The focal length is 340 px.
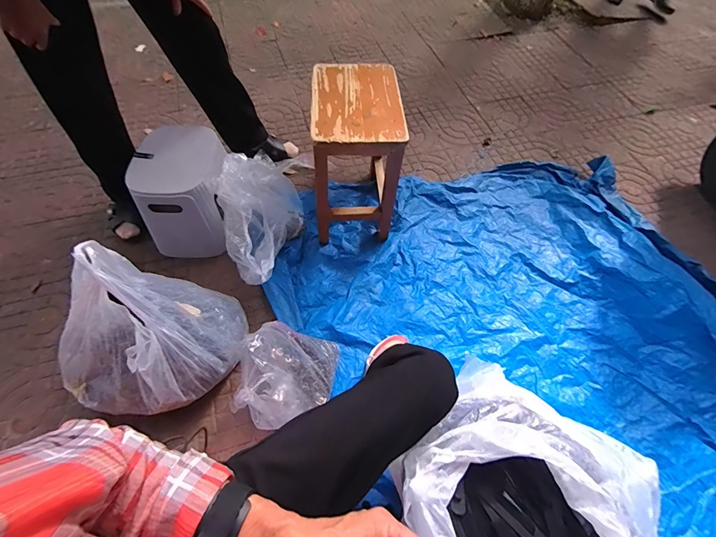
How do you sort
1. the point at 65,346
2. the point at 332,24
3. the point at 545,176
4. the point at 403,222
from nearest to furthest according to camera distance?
the point at 65,346
the point at 403,222
the point at 545,176
the point at 332,24

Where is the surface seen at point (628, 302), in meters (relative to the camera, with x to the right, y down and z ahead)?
(0.791, 0.100, 0.982)

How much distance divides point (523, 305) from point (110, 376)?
3.458 ft

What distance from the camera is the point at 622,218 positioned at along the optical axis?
115.3 cm

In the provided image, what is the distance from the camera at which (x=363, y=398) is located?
0.440 metres

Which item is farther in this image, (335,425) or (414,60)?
(414,60)

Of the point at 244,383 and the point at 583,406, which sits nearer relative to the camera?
the point at 244,383

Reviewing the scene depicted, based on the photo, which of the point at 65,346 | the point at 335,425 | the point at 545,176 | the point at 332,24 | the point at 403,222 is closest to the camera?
the point at 335,425

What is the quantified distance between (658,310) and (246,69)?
185.8cm

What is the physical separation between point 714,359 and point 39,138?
231.1 cm

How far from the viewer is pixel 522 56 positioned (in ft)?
5.764

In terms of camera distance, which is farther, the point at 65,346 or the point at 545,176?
the point at 545,176

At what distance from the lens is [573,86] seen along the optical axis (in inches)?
65.19

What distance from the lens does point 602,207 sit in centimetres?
113.7

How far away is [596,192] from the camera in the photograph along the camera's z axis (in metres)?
1.213

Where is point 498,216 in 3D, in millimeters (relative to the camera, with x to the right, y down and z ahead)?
(497, -182, 1188)

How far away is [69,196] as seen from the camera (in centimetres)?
115.7

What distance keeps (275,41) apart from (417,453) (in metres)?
1.999

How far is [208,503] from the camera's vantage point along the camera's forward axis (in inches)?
10.90

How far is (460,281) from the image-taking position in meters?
1.042

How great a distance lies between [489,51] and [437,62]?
0.299 m

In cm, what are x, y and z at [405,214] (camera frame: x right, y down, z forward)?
(16.5, -18.6, 115.6)

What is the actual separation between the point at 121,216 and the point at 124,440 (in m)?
0.988
